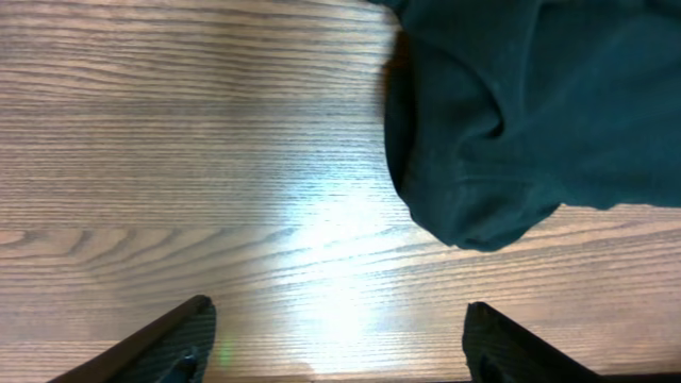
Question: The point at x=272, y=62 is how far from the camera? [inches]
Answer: 7.3

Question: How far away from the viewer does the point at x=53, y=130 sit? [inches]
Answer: 7.8

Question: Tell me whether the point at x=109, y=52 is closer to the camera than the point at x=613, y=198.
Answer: yes

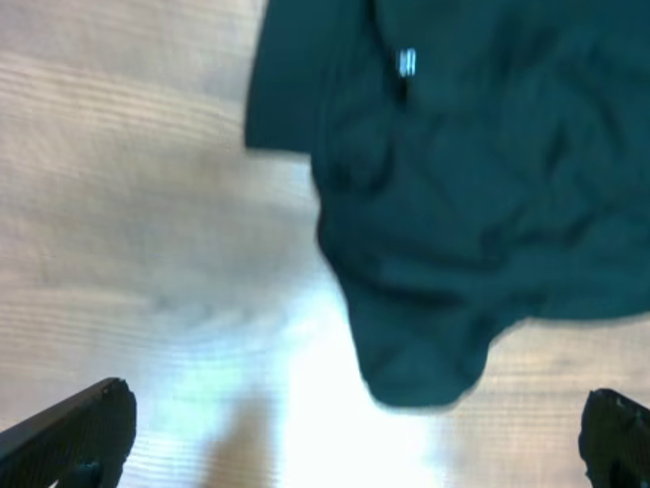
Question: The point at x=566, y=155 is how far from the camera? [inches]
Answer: 14.5

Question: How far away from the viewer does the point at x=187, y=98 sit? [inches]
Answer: 14.2

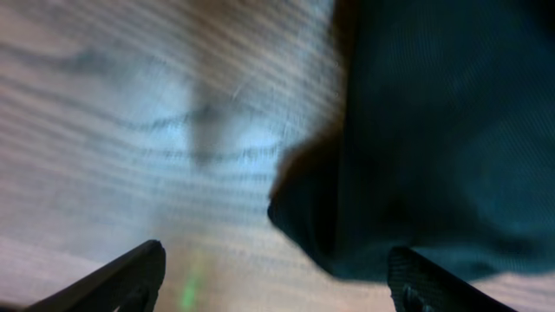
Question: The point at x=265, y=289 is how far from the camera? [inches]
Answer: 6.8

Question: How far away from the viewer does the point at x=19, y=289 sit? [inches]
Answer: 6.8

